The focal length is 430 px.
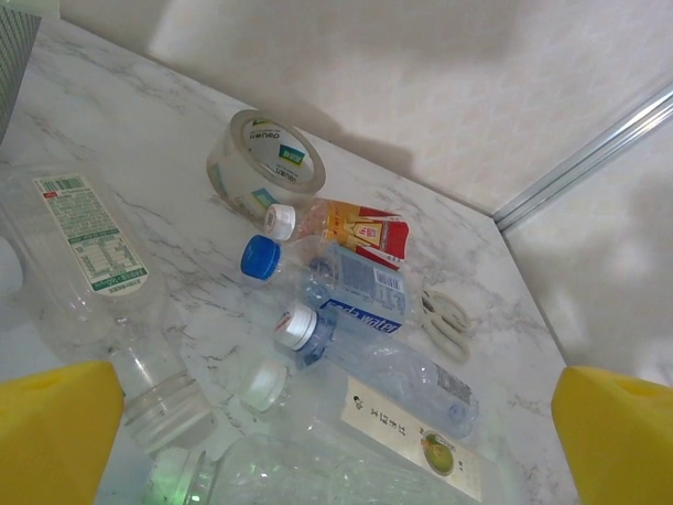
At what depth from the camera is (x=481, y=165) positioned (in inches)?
27.15

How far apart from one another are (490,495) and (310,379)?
15.7cm

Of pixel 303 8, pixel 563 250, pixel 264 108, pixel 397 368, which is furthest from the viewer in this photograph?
pixel 563 250

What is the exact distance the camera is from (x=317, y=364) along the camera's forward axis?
278mm

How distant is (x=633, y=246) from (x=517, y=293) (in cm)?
18.3

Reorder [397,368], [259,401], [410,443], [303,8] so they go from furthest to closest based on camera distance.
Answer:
1. [303,8]
2. [397,368]
3. [410,443]
4. [259,401]

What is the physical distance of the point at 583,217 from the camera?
71.4 centimetres

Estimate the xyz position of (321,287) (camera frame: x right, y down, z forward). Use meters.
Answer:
(-0.012, 0.027, 0.332)

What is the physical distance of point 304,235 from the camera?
1.200 feet

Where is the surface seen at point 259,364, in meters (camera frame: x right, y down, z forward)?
(-0.048, 0.069, 0.267)

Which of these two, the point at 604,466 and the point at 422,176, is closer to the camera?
the point at 604,466

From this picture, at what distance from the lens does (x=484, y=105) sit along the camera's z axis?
585 millimetres

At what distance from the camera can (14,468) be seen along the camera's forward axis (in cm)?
6.6

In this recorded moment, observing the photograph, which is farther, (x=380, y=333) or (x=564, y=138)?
(x=564, y=138)

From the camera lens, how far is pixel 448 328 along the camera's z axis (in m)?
0.482

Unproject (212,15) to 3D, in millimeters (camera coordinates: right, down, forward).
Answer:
(-123, -233, 420)

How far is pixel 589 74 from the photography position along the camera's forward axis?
0.577 metres

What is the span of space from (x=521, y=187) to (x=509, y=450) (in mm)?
478

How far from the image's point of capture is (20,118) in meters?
0.302

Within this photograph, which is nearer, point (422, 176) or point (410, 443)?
point (410, 443)

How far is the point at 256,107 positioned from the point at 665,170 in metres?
0.596

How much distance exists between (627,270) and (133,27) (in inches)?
28.28

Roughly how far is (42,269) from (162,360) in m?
0.073
